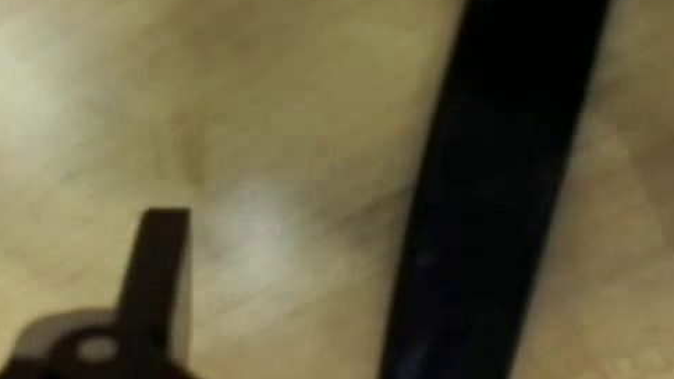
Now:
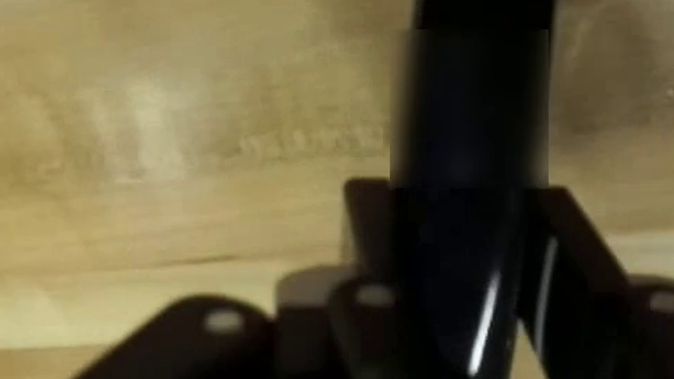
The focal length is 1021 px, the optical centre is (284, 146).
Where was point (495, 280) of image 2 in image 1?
moved
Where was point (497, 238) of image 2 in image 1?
moved
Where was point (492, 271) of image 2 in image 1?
moved
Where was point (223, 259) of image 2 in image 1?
out of view
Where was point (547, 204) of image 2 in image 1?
on the gripper
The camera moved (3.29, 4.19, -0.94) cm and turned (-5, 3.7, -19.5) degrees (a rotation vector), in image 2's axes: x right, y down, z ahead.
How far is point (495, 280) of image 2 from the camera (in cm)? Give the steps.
Same point in image 1: it moved, so can't triangulate
Depth by eye ≈ 15.6 cm
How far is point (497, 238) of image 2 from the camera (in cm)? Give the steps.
Same point in image 1: it moved, so can't triangulate
Depth by eye ≈ 15.5 cm
